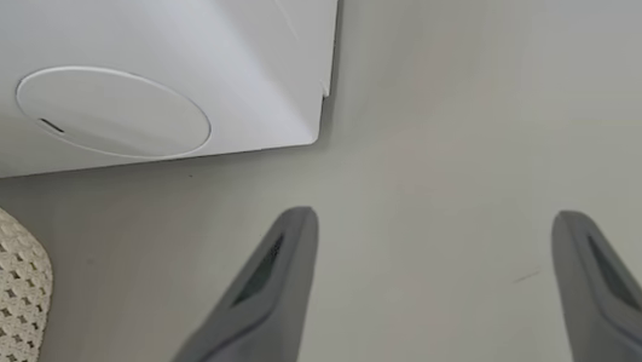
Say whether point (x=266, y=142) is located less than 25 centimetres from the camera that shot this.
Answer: No
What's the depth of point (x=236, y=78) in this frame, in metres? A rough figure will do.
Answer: 0.32 metres
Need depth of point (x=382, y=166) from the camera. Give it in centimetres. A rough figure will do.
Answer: 38 centimetres
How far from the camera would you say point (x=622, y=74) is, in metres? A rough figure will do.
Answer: 0.35 metres
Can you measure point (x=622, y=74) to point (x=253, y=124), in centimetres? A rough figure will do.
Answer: 23 centimetres
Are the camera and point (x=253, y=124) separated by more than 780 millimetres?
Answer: No
